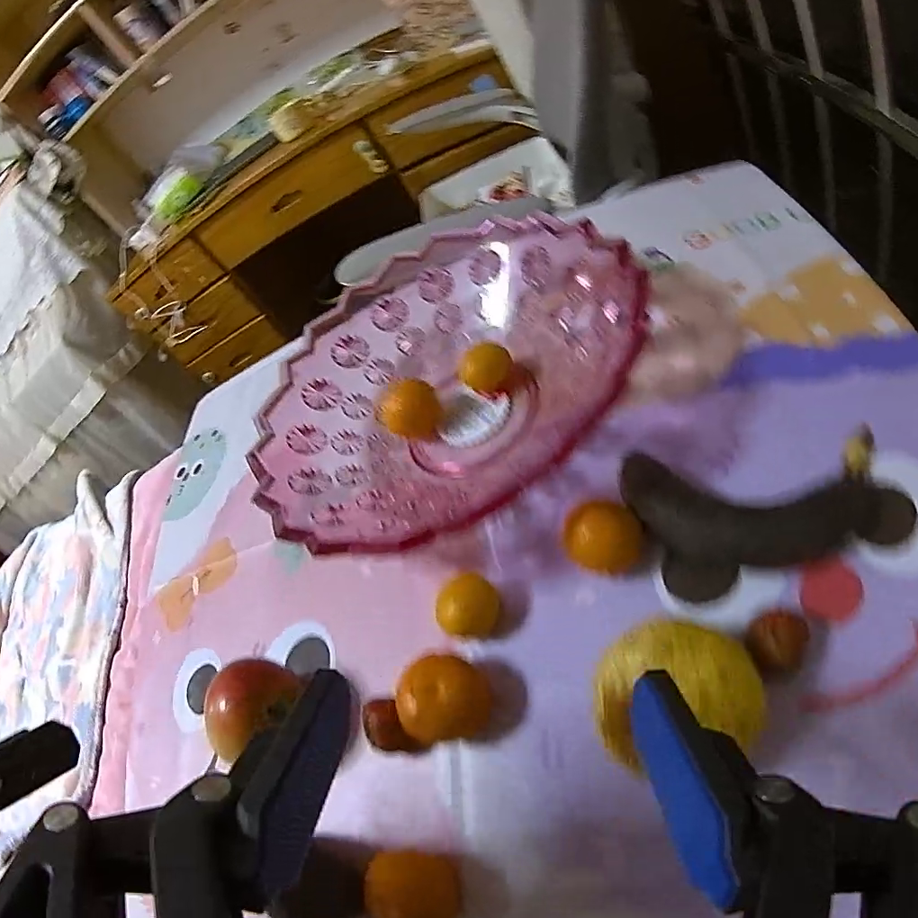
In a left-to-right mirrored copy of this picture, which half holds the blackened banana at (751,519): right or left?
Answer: Left
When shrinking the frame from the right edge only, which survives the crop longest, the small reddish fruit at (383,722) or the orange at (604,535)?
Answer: The small reddish fruit
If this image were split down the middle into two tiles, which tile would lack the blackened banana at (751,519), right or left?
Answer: Left
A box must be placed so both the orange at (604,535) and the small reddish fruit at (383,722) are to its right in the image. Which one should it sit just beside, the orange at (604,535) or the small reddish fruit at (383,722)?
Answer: The small reddish fruit
